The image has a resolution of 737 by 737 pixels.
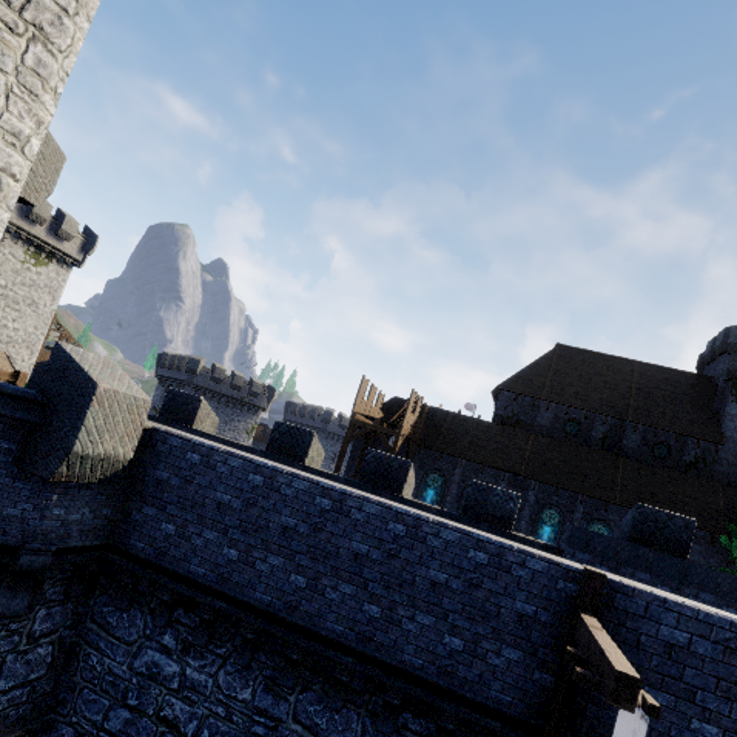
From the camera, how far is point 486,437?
34.0m

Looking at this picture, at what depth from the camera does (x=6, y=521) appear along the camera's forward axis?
28.1 feet

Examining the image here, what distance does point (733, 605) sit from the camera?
9.77 m

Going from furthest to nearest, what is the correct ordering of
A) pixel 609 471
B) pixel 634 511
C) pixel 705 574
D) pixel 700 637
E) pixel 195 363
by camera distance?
pixel 195 363 > pixel 609 471 > pixel 634 511 > pixel 705 574 > pixel 700 637

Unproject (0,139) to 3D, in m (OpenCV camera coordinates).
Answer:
(-5.68, -3.47, 8.41)

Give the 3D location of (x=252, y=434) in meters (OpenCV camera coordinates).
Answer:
(-14.50, 8.66, 62.49)

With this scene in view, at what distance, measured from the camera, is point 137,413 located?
31.4 feet

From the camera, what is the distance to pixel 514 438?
111 feet

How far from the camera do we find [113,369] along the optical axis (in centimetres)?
987

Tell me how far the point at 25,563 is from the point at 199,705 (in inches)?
166

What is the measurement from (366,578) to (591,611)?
380 centimetres

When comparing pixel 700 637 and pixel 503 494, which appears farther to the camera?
pixel 503 494

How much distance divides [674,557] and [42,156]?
64.2 feet

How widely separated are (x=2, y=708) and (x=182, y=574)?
422 cm

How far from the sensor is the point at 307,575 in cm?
889

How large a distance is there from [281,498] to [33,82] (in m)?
7.98

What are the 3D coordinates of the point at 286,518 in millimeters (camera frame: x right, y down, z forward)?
(-1565, 2938, 9319)

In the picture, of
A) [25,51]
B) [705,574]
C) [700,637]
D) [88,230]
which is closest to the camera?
[700,637]

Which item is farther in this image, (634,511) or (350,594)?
(634,511)

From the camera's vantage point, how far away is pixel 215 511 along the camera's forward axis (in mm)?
9783

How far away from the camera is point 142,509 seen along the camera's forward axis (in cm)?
1025

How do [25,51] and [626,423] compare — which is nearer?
[25,51]

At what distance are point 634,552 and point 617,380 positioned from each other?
28.8 meters
